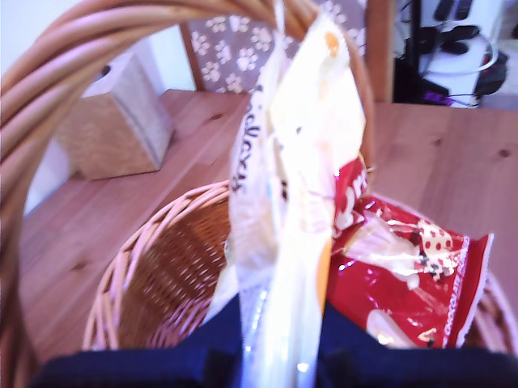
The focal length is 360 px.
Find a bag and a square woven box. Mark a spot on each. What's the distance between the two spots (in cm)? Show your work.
Bag: at (291, 194), depth ≈ 9.1 cm
Square woven box: at (113, 121), depth ≈ 43.6 cm
Gap across the image ≈ 20.6 cm
Depth gap = 43.6 - 9.1 = 34.5 cm
Distance = √(gap across the image² + depth gap²) = √(20.6² + 34.5²) = 40.2 cm
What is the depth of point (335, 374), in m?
0.07
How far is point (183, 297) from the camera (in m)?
0.28
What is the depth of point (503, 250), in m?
0.30
